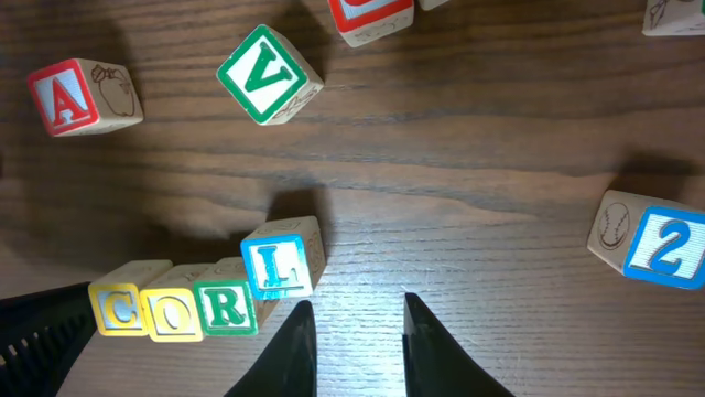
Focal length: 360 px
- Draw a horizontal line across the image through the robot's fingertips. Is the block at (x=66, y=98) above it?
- Yes.
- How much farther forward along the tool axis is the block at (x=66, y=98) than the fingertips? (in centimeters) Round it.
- Looking down the gripper's axis, the fingertips are behind the block at (x=66, y=98) by 9 cm.
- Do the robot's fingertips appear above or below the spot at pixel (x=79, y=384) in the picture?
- The robot's fingertips appear above the spot at pixel (x=79, y=384) in the picture.
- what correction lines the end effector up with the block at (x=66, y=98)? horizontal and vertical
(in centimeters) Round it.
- To point right at the block at (x=66, y=98), I need to shift 13 cm to the left and 4 cm up.
